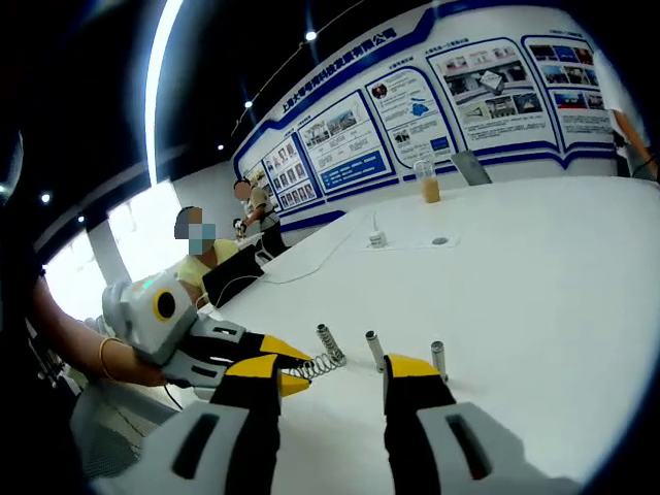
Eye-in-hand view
Q1. Say whether the point at (x=334, y=163) is located less than 6 m from the camera that shot this. Answer in JSON.
A1. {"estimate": true}

Q2. The point at (x=294, y=225) — depth? Measure in meters. Answer in JSON.
A2. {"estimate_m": 4.00}

Q3. Compute the depth difference, the point at (x=387, y=122) minus the point at (x=367, y=212). Measure in meters. Answer in JSON.
A3. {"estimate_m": 0.85}

Q4. Is the point at (x=256, y=130) or the point at (x=474, y=208) the nearer one? Answer in JSON.
A4. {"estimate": "point at (x=474, y=208)"}

Q5. Is the point at (x=250, y=174) out past 2 m from the camera? Answer in JSON.
A5. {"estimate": true}

Q6. Find the real distance, not the image one, between the point at (x=334, y=163) and the point at (x=250, y=174). Measure in meters. Answer in JSON.
A6. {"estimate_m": 2.32}

Q7. What distance is there between the point at (x=256, y=130) and the point at (x=474, y=208)? Measure in meters. Answer in JSON.
A7. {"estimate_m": 3.86}

